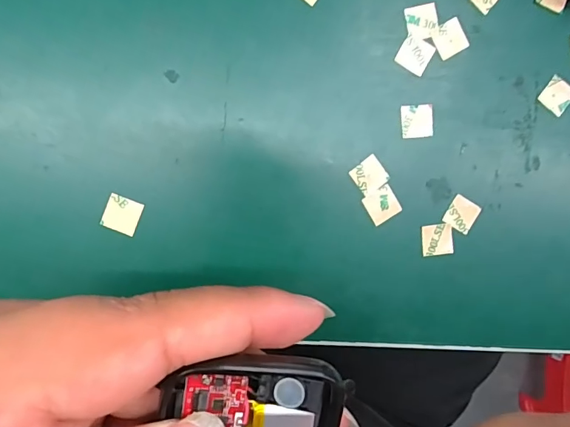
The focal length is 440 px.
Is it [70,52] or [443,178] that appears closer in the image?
[70,52]

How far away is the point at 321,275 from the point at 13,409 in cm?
15.5

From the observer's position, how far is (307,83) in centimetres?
20.5

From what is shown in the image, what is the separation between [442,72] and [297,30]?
73mm

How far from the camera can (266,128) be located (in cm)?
20.4

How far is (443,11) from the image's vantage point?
0.210 metres

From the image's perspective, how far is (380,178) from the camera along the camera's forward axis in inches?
8.39

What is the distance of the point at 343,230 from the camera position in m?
0.214

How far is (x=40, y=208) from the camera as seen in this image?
195 mm

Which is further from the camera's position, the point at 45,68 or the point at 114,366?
the point at 45,68

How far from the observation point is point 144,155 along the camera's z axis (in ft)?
0.650

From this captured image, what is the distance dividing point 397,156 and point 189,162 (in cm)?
9.9

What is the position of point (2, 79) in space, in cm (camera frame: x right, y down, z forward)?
(-12.2, -5.8, 18.9)

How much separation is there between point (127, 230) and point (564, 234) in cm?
21.8

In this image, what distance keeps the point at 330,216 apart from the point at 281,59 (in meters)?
0.076

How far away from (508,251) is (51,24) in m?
0.240

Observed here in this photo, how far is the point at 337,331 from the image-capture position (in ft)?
0.712

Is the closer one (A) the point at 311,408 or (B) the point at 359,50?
(A) the point at 311,408

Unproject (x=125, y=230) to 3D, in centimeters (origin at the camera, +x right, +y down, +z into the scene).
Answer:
(-7.2, 0.8, 19.9)

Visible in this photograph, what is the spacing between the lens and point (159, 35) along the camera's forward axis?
0.194 metres

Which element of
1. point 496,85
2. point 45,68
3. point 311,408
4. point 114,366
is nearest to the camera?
point 114,366

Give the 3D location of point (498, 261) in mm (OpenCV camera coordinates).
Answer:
(109, 24, 227)

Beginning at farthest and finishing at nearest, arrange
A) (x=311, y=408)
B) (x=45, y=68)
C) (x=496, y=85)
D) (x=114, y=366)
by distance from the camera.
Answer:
(x=496, y=85) → (x=45, y=68) → (x=311, y=408) → (x=114, y=366)
